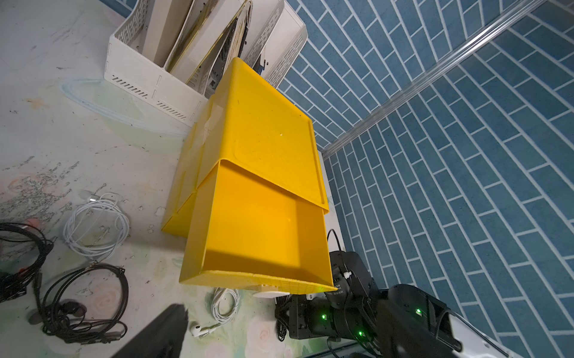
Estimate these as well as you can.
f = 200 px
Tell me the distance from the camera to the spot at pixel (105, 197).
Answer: 314 mm
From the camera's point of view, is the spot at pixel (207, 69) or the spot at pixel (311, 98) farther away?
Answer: the spot at pixel (311, 98)
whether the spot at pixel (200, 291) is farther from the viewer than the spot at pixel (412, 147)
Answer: no
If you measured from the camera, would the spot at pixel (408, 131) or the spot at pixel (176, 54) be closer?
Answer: the spot at pixel (176, 54)
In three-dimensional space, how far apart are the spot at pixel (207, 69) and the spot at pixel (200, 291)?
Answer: 457 mm
